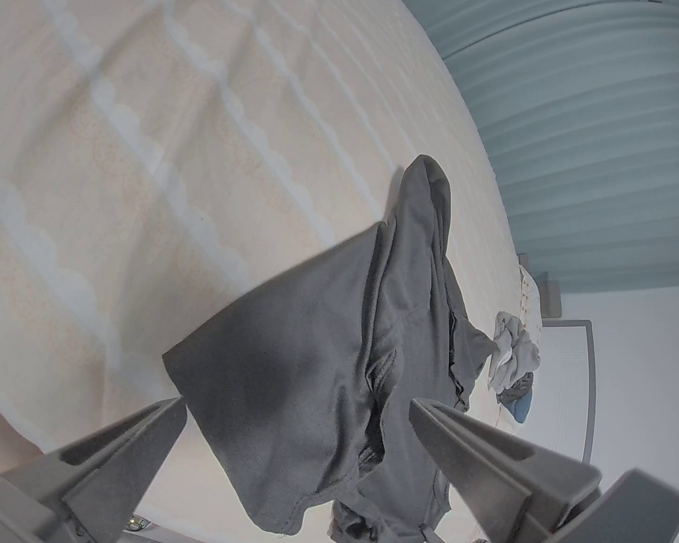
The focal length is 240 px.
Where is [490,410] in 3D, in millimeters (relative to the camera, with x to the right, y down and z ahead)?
(453, 389, 598)

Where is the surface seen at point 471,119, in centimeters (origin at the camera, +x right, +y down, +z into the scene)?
(58.3, -65.0, 90.9)

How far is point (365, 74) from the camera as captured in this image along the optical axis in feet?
0.919

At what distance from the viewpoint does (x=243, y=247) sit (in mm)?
137

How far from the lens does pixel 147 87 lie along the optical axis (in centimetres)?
9.6

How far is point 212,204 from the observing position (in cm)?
12.5

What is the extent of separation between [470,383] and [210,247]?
0.463 m

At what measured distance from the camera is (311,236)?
17.7cm

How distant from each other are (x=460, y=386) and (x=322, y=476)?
308mm

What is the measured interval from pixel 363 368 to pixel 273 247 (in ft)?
0.374

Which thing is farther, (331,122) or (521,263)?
(521,263)

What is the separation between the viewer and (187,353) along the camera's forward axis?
10.3 cm

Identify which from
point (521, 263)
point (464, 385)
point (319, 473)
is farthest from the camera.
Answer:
point (521, 263)

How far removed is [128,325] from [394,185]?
0.919 feet

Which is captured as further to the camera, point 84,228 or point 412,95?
point 412,95

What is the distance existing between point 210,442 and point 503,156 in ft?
5.499

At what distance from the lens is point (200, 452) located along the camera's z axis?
0.100 m

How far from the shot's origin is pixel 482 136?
1.202 metres

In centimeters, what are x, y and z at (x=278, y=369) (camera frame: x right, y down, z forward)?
(-3.6, 5.9, 13.6)

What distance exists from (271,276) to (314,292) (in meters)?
0.032

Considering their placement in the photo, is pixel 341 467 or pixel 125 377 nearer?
pixel 125 377

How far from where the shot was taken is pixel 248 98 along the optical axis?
148 mm

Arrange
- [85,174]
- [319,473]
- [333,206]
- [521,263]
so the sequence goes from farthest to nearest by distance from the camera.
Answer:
[521,263] > [333,206] > [319,473] > [85,174]
